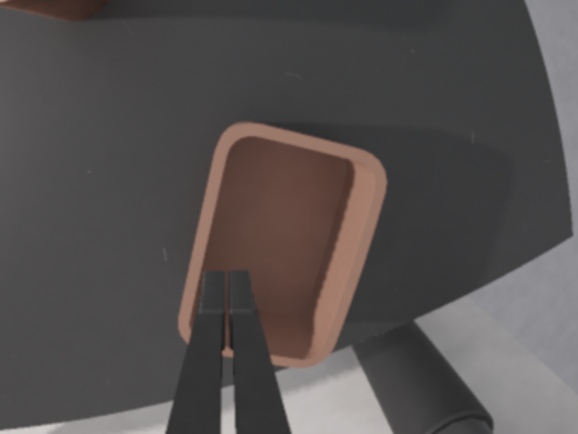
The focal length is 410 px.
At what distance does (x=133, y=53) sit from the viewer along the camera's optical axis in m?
0.232

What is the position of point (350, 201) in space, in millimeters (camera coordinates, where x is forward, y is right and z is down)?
(248, 37, -9)

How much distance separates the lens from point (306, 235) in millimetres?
272

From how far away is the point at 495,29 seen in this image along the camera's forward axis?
259 millimetres

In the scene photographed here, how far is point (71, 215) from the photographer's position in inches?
9.87

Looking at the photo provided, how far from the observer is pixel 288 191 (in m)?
0.264

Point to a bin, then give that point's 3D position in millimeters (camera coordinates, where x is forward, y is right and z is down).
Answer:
[286,233], at (270, -1, 11)

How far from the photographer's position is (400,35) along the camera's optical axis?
0.252 m

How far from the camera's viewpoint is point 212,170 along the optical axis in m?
0.199

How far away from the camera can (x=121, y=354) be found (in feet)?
0.920

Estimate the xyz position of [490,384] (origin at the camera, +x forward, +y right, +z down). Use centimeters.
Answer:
(44.3, 25.3, 20.5)
